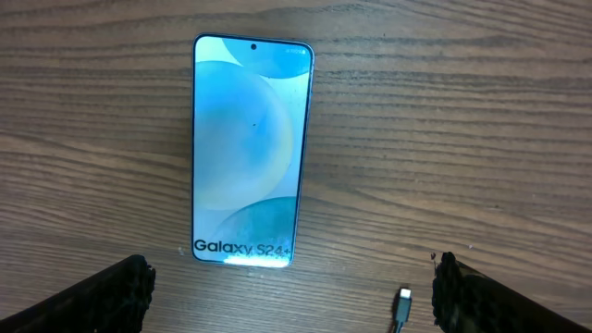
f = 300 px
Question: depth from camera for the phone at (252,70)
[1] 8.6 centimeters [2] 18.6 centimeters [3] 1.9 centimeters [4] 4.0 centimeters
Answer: 2

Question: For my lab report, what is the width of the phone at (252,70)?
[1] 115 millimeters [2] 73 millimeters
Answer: 2

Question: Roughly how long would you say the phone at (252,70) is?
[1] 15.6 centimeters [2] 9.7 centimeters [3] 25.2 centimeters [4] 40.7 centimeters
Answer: 1

